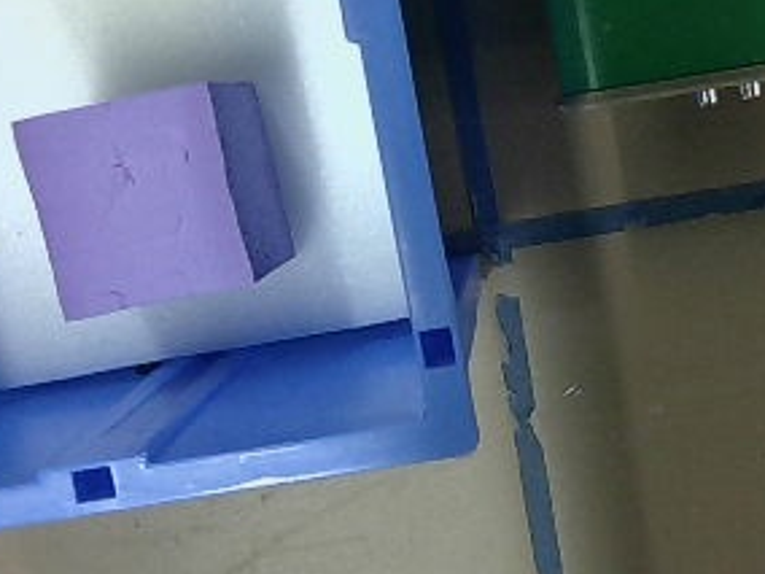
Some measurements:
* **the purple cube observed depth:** 36 cm
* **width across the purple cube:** 7 cm
